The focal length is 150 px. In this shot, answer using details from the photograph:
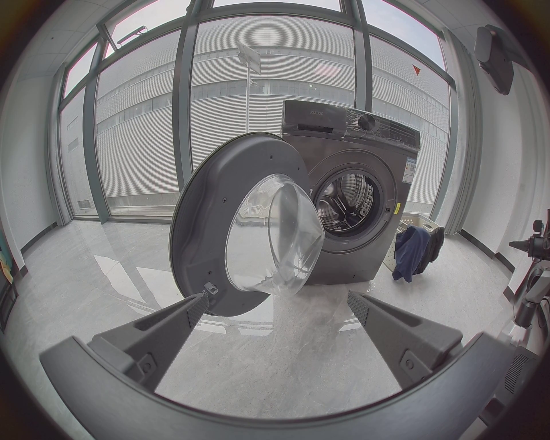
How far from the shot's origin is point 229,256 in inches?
9.88

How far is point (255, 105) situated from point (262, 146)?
3.550 ft

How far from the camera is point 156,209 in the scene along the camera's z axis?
53.13 inches

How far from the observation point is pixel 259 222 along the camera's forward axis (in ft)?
0.864

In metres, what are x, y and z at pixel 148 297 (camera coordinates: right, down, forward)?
(-0.678, 0.421, 0.594)

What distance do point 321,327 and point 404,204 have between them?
66.6 centimetres

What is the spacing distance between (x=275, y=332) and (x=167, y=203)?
150.1cm

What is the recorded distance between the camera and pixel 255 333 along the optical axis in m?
0.527

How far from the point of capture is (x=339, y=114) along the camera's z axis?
0.408 metres

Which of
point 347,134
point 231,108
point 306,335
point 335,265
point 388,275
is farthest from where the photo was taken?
point 231,108

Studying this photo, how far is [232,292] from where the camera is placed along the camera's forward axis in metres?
0.281

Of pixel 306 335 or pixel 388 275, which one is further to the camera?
pixel 388 275

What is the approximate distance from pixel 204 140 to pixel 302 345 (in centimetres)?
150.9

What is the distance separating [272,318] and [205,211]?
608 millimetres

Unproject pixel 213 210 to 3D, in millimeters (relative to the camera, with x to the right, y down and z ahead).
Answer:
(-87, -13, 202)

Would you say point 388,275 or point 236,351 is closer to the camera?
point 236,351

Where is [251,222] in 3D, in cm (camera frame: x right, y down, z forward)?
(-4.0, 0.5, 25.7)

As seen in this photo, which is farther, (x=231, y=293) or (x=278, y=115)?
(x=278, y=115)

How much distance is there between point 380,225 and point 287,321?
23.75 inches

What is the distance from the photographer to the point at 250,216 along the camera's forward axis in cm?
25.6

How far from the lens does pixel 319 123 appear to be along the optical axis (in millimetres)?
421

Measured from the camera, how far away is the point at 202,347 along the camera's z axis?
1.445ft

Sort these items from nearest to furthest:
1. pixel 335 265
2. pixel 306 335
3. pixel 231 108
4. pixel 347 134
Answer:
1. pixel 347 134
2. pixel 306 335
3. pixel 335 265
4. pixel 231 108
